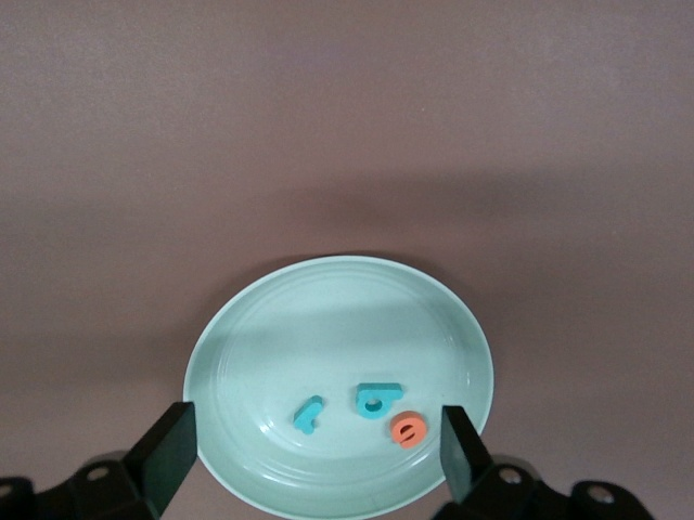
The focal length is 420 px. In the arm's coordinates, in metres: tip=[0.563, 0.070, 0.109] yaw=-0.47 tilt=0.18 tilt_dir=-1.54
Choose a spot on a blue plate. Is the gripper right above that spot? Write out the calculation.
Blue plate: at (321, 327)
Where the gripper would land: (315, 307)
Offset right in the image ≈ 0.003 m
Offset up in the image ≈ -0.015 m
Image right, in the arm's axes = (cos(yaw), sin(yaw)) = (cos(-0.47), sin(-0.47)) = (0.892, -0.453)
Image up, in the arm's axes = (-sin(yaw), cos(yaw)) = (0.453, 0.892)
Move = offset right × image right + offset up × image up = 0.003 × (0.892, -0.453) + (-0.015) × (0.453, 0.892) = (-0.004, -0.015) m
Goal = tip + move = (0.563, 0.070) + (-0.004, -0.015) = (0.559, 0.055) m
Distance to move = √((-0.004)² + (-0.015)²) = 0.016 m
Lined up (within 0.02 m)? 0.016 < 0.02, so yes
